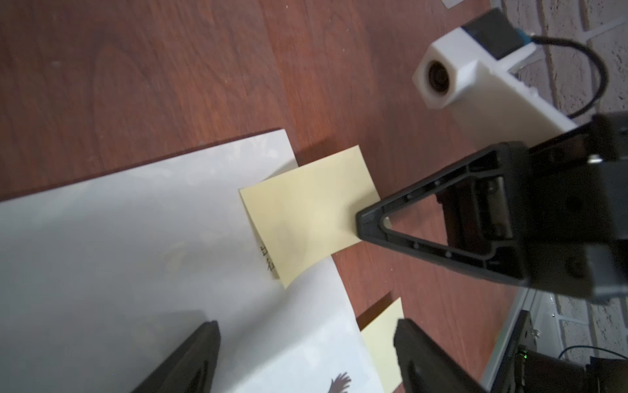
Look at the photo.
> To point the jaws dead-on at the sticky note, how much should they move horizontally and vertically in the gripper frame (mm)? Format: JSON Use signs: + is right and up.
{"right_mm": -3, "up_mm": 23}
> how much further does the gripper need to advance to be level with the sticky note
I need it in mm. Format: JSON
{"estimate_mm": 50}
